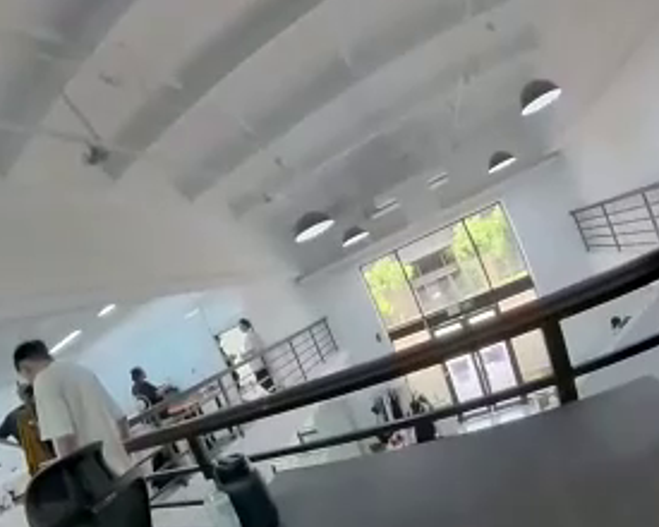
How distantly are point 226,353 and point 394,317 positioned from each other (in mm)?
2327

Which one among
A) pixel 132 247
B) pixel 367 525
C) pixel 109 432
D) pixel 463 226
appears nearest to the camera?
pixel 367 525

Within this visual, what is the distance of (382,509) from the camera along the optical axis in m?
0.725

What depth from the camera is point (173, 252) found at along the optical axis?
121.55 inches

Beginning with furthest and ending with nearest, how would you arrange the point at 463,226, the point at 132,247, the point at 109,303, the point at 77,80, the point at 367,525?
the point at 463,226 > the point at 132,247 > the point at 109,303 > the point at 77,80 > the point at 367,525

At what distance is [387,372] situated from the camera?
3.618ft

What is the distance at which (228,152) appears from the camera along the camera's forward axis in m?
3.424

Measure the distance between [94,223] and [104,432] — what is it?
197.3 centimetres

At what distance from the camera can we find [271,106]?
3229 millimetres

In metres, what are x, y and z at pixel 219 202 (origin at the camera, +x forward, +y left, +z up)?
(3.948, 1.142, 0.695)

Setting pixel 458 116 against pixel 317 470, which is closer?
pixel 317 470

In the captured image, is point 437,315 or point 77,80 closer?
point 77,80

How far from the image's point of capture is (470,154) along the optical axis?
16.944ft

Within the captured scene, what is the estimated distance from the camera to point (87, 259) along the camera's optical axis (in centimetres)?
224.6

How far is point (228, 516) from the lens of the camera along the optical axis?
24.66 inches

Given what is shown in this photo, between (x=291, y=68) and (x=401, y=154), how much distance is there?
84.70 inches

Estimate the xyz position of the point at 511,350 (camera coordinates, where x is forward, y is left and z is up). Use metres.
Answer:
(4.660, -2.320, -0.961)

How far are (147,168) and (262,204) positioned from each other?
5.040 feet

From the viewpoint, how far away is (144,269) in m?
2.697

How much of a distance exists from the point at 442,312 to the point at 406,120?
2.378 meters

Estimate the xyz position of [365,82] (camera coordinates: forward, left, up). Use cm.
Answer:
(347.7, -38.4, 162.3)

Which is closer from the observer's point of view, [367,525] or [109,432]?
[367,525]

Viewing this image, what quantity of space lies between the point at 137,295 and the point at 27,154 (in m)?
1.318
